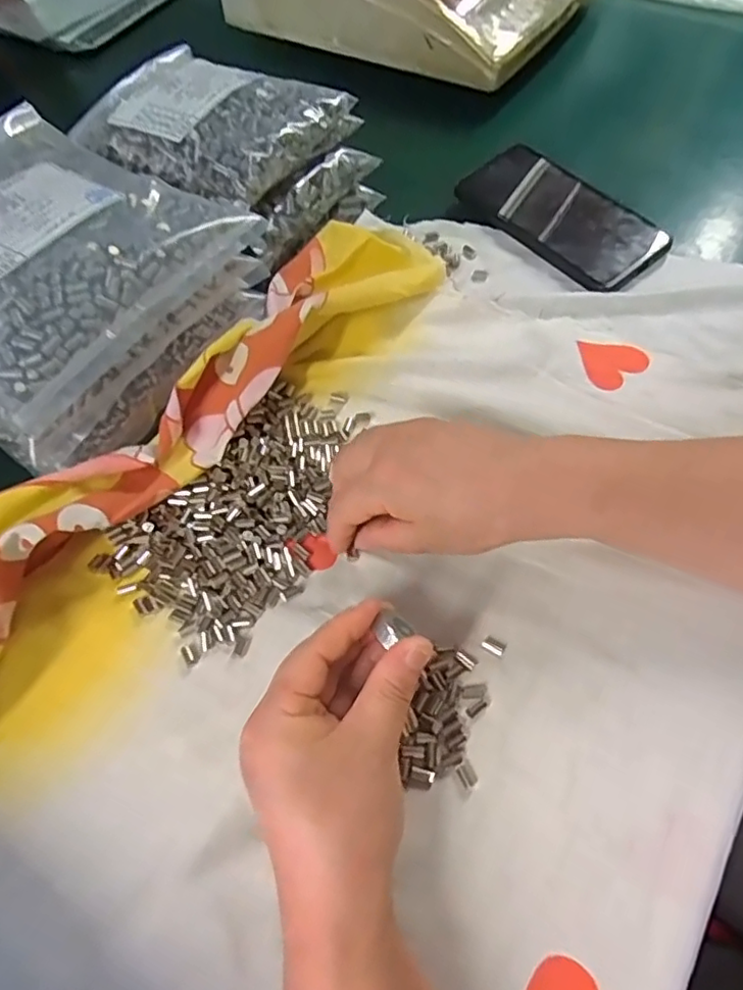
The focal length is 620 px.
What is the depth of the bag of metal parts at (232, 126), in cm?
44.4
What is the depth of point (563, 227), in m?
0.469
